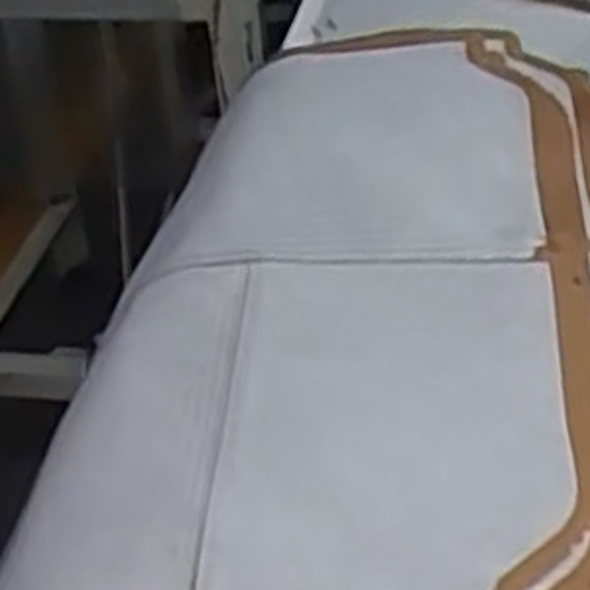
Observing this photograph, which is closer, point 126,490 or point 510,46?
point 126,490

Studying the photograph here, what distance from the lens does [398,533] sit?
0.424 meters

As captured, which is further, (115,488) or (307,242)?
(307,242)

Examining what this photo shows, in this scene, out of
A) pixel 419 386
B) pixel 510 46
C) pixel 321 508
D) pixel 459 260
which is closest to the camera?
pixel 321 508

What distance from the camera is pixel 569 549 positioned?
425mm

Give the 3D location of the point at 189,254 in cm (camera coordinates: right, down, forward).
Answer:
(-4.8, -1.8, 57.5)

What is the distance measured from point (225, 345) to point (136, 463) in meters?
0.075

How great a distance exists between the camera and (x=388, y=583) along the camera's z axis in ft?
1.344

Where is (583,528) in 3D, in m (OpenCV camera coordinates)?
(0.099, 0.080, 0.433)

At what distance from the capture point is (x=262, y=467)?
1.502 ft

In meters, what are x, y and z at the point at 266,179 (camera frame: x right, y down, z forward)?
(-0.014, -0.055, 0.607)

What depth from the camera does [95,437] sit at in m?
0.483

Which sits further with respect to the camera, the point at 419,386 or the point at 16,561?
the point at 419,386

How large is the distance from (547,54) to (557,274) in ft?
0.732

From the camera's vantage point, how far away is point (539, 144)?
2.041 ft

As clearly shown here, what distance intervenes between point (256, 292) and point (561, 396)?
0.140 m

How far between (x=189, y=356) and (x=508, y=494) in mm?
143

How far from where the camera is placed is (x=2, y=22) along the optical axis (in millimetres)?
1353

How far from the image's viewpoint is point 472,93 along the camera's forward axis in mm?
673

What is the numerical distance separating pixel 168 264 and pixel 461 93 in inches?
7.75

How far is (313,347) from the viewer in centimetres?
52.1

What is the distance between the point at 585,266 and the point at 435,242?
66mm

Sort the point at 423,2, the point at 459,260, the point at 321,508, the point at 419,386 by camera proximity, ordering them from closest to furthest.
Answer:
the point at 321,508 < the point at 419,386 < the point at 459,260 < the point at 423,2
